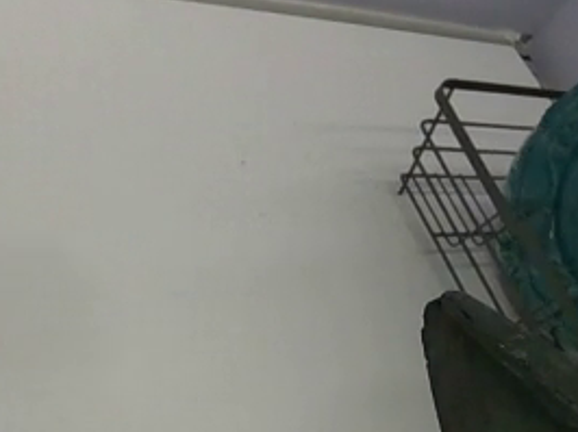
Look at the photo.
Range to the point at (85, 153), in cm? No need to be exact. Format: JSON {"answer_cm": 59}
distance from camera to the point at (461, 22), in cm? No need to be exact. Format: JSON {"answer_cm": 100}
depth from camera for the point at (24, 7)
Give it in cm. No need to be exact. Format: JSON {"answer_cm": 65}
